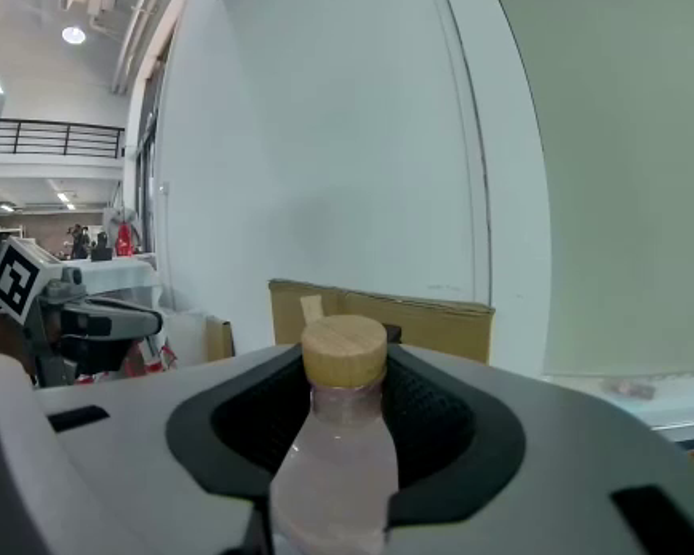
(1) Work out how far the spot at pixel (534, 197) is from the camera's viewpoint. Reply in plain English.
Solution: In camera coordinates, the spot at pixel (534, 197) has a depth of 11.7 inches.
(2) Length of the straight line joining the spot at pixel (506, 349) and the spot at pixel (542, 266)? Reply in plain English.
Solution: The spot at pixel (542, 266) lies at a distance from the spot at pixel (506, 349) of about 6.0 inches.
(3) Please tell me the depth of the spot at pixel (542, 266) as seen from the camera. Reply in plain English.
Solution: Along the camera's viewing axis, the spot at pixel (542, 266) is 12.3 inches out.
